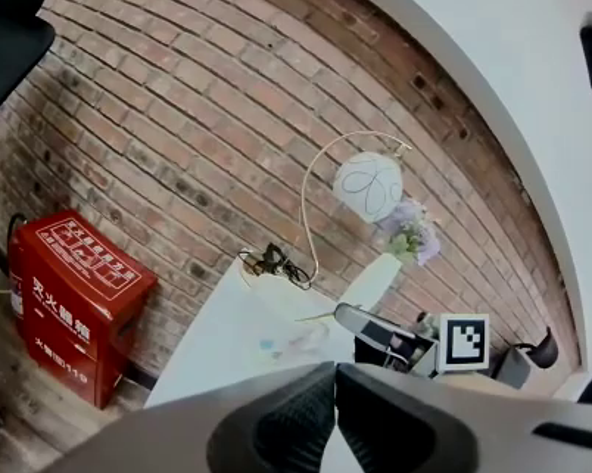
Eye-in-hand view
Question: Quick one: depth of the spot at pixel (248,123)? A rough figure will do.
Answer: 51 cm.

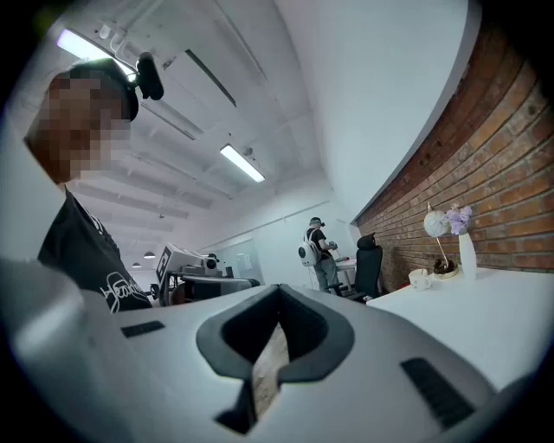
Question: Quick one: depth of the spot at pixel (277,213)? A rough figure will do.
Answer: 349 cm.

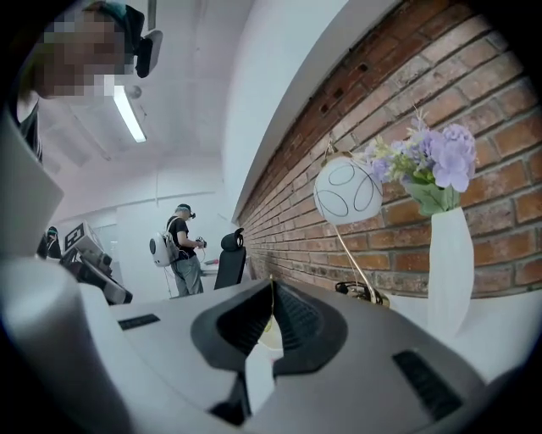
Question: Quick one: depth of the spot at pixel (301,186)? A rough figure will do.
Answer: 58 cm.

